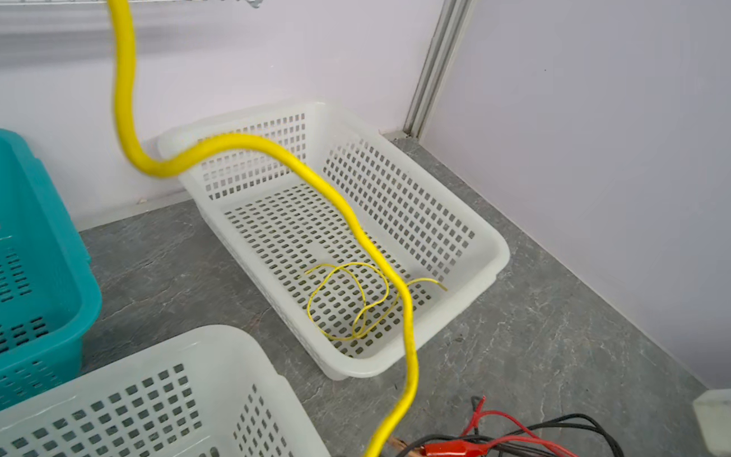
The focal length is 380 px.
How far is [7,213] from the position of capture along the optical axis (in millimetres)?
384

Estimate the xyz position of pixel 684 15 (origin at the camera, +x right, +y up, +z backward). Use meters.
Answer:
(0.376, 0.233, -0.492)

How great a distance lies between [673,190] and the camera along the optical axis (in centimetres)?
53.8

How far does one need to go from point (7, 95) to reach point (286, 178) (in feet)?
1.021

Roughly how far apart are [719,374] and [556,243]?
0.894ft

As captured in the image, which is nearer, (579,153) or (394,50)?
(579,153)

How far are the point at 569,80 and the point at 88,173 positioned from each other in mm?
667

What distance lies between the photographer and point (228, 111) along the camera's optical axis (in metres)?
0.526

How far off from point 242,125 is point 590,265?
0.576 m

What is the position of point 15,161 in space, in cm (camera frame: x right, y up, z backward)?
(-33.9, 6.0, -35.4)

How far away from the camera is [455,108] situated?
29.44 inches

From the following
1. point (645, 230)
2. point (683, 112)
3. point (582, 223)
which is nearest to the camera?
point (683, 112)

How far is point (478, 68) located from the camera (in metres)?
0.696

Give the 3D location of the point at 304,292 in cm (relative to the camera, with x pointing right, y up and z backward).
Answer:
(-7.3, -7.2, -44.1)

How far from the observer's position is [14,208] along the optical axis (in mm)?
384

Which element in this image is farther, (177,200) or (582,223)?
(582,223)

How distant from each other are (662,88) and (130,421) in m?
0.681

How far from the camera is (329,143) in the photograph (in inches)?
22.62

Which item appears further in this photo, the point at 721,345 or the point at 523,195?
the point at 523,195

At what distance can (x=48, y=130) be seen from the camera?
39.4cm

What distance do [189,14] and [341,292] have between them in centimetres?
33.8

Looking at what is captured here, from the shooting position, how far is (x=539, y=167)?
2.161 feet

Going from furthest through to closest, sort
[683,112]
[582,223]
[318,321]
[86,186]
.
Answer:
[582,223] → [683,112] → [86,186] → [318,321]
